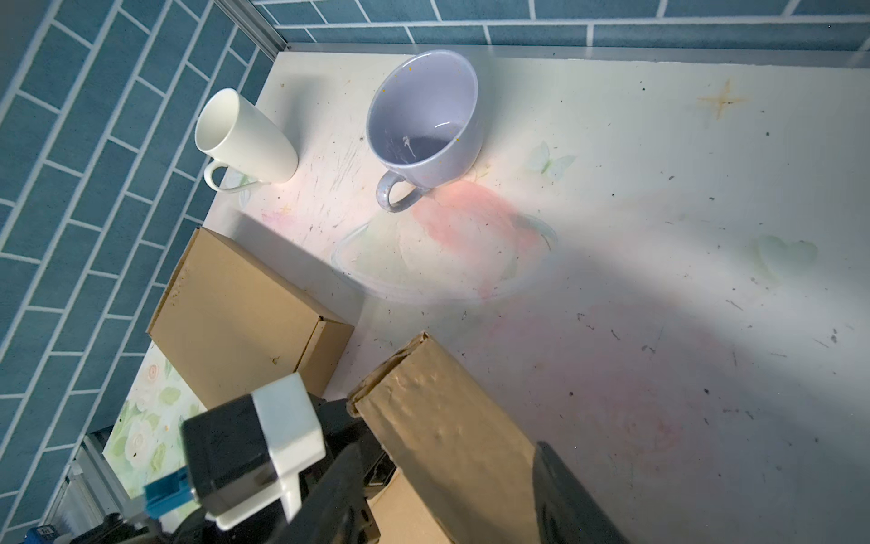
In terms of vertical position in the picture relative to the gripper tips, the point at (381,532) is further down.
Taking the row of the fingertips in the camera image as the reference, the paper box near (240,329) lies above it.
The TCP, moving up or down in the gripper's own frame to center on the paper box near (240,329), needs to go 11.9 cm down.
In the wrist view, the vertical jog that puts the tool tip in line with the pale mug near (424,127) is 7.9 cm up.
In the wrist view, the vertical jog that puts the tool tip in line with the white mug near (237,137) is 7.0 cm up.
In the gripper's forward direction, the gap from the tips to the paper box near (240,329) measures 24.1 cm.
